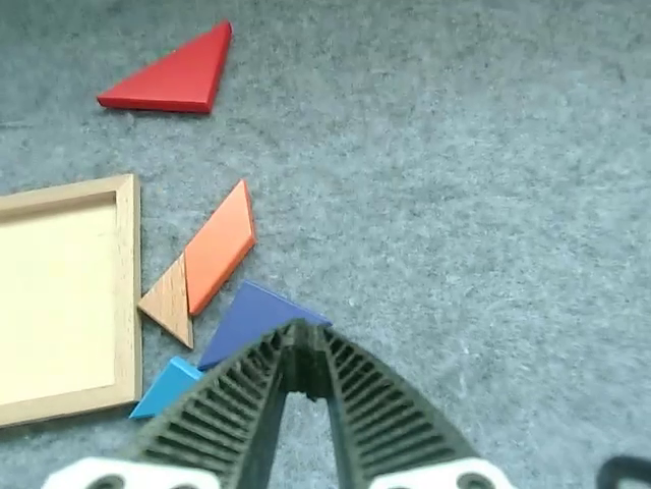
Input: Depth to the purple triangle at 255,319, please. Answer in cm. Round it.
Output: Approx. 22 cm
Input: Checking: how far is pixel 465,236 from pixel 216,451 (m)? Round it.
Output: Approx. 0.19 m
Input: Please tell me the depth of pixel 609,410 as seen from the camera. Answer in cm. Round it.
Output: Approx. 20 cm
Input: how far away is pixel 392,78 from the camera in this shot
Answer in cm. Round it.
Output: Approx. 28 cm
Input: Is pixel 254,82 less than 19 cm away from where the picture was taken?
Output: No
